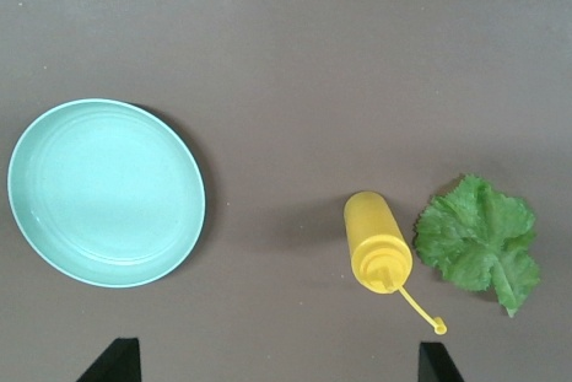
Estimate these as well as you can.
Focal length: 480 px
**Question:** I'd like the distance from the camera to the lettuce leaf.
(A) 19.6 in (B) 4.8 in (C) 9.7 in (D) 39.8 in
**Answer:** (A)

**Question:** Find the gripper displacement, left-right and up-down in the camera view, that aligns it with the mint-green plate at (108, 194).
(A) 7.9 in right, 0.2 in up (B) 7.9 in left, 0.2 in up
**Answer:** (B)

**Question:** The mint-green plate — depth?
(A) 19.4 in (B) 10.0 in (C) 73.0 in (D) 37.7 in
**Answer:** (A)

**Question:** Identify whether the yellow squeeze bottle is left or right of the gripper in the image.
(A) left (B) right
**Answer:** (B)

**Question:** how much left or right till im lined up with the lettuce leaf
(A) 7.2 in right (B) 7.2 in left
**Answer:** (A)

